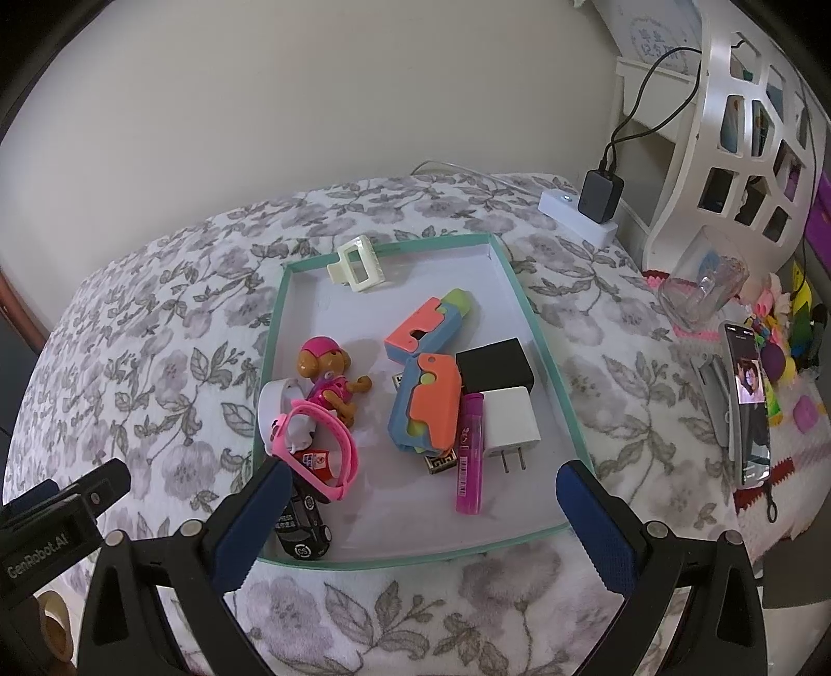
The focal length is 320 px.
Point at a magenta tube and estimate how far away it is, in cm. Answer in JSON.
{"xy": [470, 453], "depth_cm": 20.0}
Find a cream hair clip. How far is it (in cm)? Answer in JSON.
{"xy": [359, 271], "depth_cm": 31.5}
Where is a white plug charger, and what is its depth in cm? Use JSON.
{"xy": [512, 427], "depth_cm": 20.7}
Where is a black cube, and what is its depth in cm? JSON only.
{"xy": [496, 364], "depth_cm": 23.2}
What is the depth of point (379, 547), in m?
0.192
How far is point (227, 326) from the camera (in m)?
0.318
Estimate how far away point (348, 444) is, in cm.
19.4
